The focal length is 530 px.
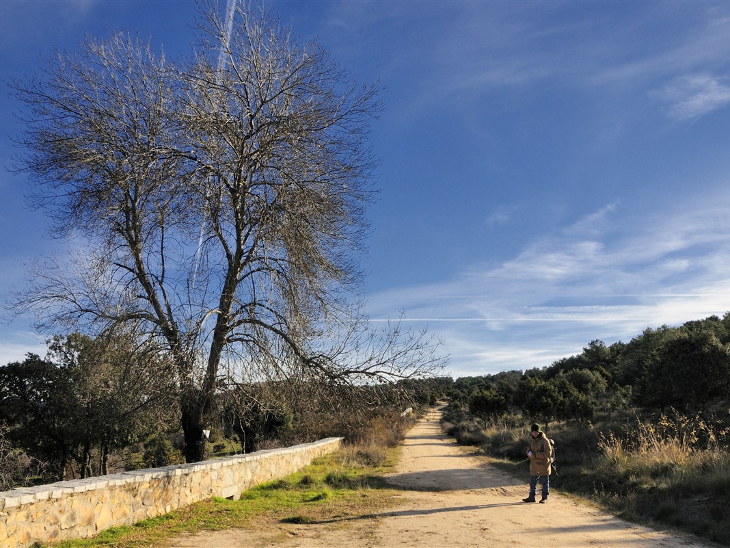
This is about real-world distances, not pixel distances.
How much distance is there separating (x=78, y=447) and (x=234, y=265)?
61.8 ft

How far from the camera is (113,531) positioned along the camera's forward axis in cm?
692

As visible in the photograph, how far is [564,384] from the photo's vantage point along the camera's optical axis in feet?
111

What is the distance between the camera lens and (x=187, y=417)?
11.7 m

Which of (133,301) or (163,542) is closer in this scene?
(163,542)

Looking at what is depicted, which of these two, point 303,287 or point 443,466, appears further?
point 443,466

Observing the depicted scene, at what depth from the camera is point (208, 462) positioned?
33.0 ft

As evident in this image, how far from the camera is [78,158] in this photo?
10248 millimetres

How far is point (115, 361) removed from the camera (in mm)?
10804

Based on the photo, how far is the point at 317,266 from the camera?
11233mm

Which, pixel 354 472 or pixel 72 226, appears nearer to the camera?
pixel 72 226

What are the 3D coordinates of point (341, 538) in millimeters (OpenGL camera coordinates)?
(-325, -3611, -7191)

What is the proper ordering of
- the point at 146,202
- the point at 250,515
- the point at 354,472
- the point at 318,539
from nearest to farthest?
the point at 318,539 < the point at 250,515 < the point at 146,202 < the point at 354,472

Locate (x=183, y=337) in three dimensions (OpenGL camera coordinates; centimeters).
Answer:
(-326, -114, -940)

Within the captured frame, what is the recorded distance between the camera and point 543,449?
11119 millimetres

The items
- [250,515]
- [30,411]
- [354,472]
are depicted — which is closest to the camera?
[250,515]

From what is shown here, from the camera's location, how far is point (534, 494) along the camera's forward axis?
10628 millimetres

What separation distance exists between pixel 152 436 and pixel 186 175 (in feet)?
71.7

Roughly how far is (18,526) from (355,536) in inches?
160

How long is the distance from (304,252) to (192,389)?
348 centimetres

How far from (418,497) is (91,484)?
6758 millimetres

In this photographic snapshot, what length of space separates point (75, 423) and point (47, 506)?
17.0 m

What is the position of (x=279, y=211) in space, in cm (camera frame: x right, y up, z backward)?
(-175, 128, -1079)
